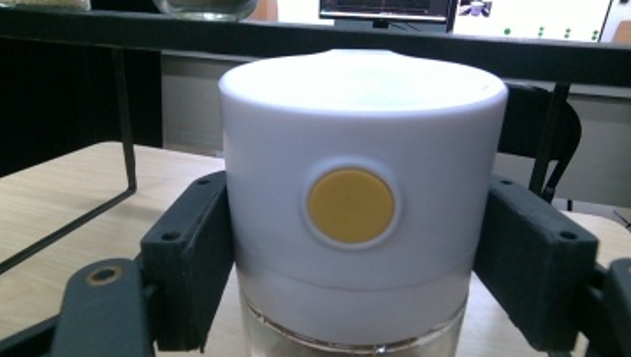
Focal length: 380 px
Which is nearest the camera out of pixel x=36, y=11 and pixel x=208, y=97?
pixel x=36, y=11
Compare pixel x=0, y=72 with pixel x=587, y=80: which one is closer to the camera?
pixel x=587, y=80
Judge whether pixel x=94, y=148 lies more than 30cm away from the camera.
yes
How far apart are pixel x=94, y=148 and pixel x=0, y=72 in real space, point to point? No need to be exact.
99cm
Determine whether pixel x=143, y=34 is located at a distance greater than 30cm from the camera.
no
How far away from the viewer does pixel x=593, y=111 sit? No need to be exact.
138cm
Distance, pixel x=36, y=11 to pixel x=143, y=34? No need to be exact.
7cm
